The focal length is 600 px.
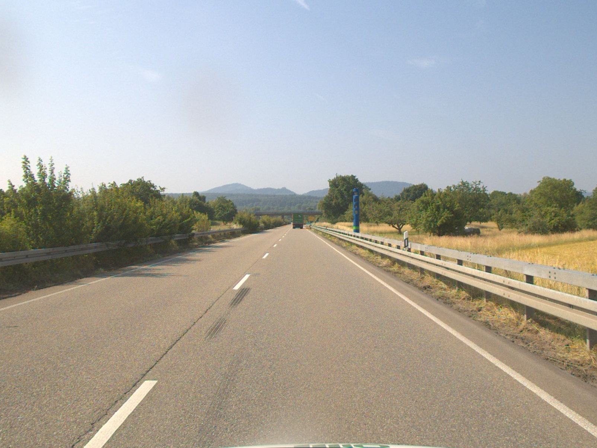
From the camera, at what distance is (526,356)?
7.00 meters

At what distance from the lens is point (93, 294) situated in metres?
12.8

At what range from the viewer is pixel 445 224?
7112cm

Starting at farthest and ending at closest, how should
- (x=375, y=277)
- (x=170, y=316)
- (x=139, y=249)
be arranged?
1. (x=139, y=249)
2. (x=375, y=277)
3. (x=170, y=316)

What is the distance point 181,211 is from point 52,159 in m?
18.3

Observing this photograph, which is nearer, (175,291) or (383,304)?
(383,304)

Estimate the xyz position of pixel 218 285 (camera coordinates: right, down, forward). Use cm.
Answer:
(-191, 141, 1455)

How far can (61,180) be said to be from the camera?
18.4m

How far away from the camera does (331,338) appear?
8.03 metres

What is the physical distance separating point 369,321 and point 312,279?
6972mm

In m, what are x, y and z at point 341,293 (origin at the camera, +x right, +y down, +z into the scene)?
(0.94, 1.45, 13.16)

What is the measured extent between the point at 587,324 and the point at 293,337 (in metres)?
3.59

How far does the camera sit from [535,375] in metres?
6.15

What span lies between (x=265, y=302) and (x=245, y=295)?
1.27m

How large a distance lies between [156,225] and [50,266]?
11.7m

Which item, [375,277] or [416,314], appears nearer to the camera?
[416,314]

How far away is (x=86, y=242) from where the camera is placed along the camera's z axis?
19.4m

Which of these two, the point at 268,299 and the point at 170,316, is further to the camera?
the point at 268,299

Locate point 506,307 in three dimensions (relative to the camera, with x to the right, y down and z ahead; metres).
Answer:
(3.61, 1.39, 10.41)

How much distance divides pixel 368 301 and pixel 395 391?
643 cm

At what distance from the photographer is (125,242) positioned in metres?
23.6

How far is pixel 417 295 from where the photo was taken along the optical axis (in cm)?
1299

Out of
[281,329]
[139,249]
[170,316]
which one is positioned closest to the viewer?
[281,329]
